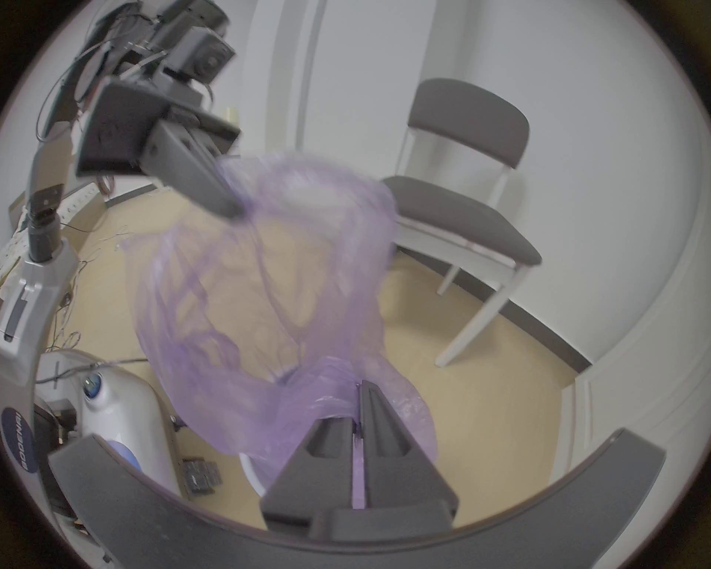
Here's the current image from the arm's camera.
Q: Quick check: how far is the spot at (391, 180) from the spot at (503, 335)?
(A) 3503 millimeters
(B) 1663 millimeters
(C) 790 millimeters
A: C
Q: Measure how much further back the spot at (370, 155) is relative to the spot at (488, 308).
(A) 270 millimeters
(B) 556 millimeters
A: A
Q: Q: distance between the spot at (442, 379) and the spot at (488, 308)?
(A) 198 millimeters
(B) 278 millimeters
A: B
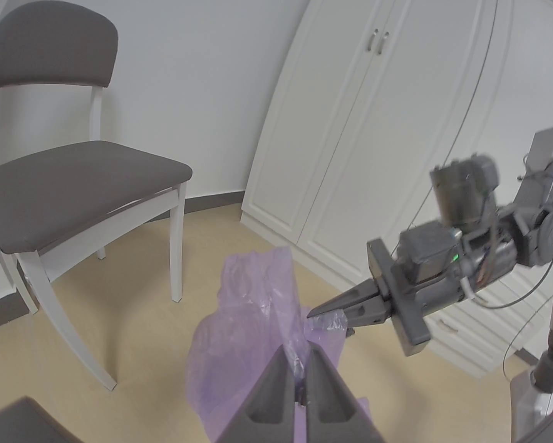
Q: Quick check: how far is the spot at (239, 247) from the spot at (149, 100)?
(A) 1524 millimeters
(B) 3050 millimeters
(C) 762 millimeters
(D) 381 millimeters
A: C
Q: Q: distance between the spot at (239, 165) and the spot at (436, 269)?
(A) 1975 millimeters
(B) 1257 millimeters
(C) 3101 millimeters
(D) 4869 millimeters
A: B
